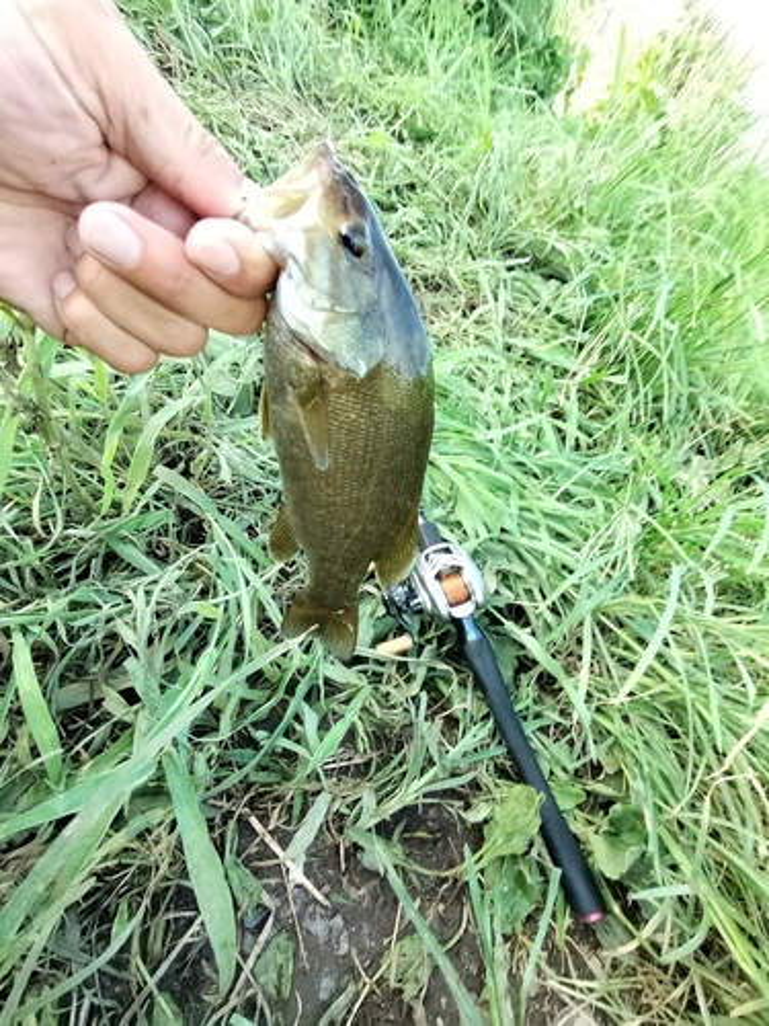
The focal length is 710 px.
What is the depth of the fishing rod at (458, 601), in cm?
46.8
